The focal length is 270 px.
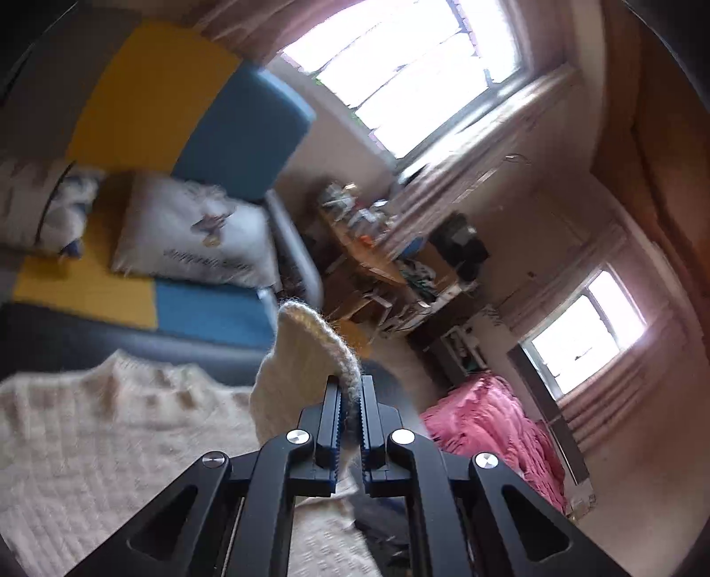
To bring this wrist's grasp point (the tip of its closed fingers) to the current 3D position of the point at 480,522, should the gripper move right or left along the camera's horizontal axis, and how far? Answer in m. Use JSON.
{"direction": "right", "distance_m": 0.035}

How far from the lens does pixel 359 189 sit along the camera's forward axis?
1.499 meters

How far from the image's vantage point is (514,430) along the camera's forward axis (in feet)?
4.581

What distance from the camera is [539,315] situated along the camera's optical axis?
240.0 centimetres

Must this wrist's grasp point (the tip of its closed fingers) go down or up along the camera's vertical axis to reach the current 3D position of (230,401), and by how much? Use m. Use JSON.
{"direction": "down", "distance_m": 0.089}

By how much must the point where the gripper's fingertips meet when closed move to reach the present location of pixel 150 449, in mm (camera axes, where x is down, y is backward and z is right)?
(114, -74, -213)

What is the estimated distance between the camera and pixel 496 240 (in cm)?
268.0

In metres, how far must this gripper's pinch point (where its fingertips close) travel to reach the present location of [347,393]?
0.017

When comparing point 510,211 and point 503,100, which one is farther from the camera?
point 510,211

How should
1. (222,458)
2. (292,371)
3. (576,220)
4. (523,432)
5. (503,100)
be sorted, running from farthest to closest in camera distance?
(576,220), (523,432), (503,100), (292,371), (222,458)

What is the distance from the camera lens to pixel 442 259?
218.6 centimetres

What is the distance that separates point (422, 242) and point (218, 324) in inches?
69.26

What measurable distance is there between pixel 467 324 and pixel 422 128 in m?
2.011

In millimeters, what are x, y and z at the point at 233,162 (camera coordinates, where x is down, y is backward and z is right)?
(-484, -748, -382)

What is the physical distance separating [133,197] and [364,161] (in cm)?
120.9

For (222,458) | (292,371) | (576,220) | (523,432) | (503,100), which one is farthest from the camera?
(576,220)

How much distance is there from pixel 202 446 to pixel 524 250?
321.3 centimetres

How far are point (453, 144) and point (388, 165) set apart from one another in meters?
0.446

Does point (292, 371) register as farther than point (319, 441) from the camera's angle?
Yes

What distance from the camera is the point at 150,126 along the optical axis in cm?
48.2

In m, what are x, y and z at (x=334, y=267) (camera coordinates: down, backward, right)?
(-0.200, -1.301, -0.071)

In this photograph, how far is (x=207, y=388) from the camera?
1.022 feet

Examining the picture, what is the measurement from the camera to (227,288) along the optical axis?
78.4 cm

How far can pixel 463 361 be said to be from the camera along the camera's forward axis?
2579mm

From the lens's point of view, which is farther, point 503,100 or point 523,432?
point 523,432

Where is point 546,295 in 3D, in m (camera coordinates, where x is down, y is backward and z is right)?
(-0.148, -2.386, 2.111)

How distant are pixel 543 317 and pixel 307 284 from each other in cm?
270.8
